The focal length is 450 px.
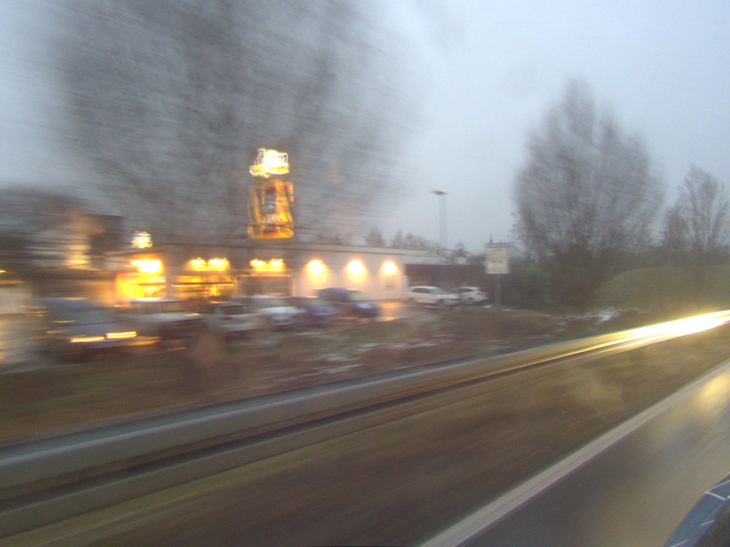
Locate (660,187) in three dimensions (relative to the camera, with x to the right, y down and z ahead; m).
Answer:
(8.10, -2.28, 12.53)

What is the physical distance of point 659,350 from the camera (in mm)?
9217

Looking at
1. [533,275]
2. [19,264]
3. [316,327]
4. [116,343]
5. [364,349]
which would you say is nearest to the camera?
[19,264]

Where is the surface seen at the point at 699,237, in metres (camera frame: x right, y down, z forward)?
(15.51, -1.63, 21.30)

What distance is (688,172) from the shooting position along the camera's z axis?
71.2 ft

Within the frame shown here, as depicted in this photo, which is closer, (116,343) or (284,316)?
(116,343)

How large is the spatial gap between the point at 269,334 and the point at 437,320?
39.6 ft

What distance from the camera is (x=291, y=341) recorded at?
18.3 m

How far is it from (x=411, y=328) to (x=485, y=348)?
585 cm

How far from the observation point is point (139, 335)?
5465 mm

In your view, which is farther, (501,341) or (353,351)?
(501,341)

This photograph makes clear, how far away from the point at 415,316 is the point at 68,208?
948 inches

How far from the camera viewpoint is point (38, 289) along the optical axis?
36.9 feet

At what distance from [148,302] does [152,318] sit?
9.8 inches

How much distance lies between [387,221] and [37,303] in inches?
403

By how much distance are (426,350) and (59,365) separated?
38.9 feet

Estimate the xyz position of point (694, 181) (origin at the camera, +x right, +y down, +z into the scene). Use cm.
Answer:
(1549, -418, 2156)

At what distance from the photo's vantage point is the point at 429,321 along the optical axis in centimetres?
2754

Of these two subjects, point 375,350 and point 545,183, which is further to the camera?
point 375,350

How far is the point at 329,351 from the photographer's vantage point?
58.8 ft

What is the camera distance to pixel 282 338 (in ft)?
60.7

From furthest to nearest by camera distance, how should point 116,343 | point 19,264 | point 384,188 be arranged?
point 116,343
point 19,264
point 384,188

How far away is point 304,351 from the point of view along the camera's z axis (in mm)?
16886
